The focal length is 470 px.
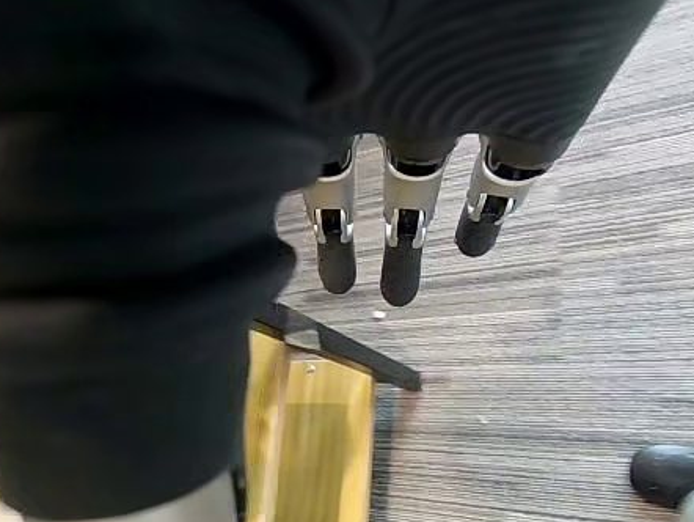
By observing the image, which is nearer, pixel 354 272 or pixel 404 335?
pixel 354 272

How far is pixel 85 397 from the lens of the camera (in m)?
0.047

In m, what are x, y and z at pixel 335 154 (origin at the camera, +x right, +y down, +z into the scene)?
(-0.002, -0.019, 0.086)

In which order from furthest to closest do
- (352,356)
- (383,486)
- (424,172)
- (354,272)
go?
1. (383,486)
2. (352,356)
3. (354,272)
4. (424,172)

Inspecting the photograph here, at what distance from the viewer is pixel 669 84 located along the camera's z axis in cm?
60.2

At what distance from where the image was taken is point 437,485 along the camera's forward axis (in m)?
0.569

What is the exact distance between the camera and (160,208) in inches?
1.78

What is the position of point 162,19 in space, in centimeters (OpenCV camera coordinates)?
(-1.4, -1.8, 3.9)

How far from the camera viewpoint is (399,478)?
0.596m

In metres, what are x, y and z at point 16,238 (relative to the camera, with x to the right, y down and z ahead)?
(-0.028, -0.002, 0.043)

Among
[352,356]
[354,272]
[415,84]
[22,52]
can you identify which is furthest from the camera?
[352,356]

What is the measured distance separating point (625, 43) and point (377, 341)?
0.631 meters

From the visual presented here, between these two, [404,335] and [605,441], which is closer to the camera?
[605,441]

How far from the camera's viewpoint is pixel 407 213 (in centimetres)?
14.4

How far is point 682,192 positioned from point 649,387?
231mm

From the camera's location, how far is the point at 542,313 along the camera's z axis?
578 millimetres

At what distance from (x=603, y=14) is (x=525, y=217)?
611 mm

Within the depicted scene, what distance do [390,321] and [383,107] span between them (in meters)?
0.623

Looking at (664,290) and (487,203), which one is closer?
(487,203)

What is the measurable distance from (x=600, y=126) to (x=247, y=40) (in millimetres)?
693

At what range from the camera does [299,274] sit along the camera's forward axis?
80.5 centimetres

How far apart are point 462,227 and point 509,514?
49.2 centimetres

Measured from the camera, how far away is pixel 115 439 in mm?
49
